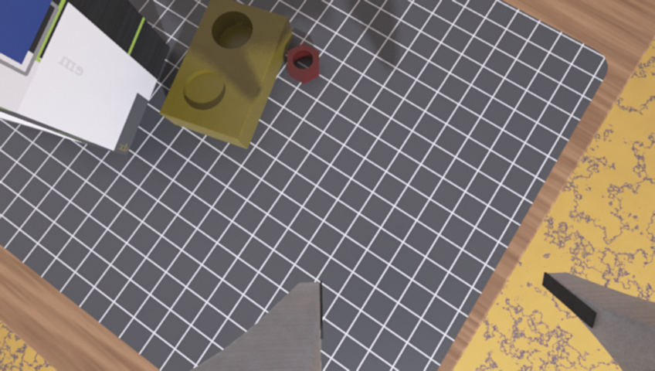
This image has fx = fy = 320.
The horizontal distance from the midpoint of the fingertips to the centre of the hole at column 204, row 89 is 14.8 cm.
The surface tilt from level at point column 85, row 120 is 90 degrees.
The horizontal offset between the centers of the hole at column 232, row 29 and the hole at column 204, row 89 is 4.0 cm.
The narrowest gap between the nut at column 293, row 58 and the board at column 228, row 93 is 0.4 cm.
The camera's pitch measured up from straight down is 9 degrees.
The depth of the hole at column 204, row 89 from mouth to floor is 0.3 cm.
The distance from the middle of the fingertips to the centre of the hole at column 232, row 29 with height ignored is 16.7 cm.
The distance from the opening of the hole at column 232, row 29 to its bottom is 1.2 cm.
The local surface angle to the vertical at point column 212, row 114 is 90 degrees.
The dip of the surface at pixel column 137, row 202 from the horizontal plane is 0 degrees.
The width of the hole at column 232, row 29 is 2.5 cm.
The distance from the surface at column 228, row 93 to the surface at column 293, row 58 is 4.5 cm.
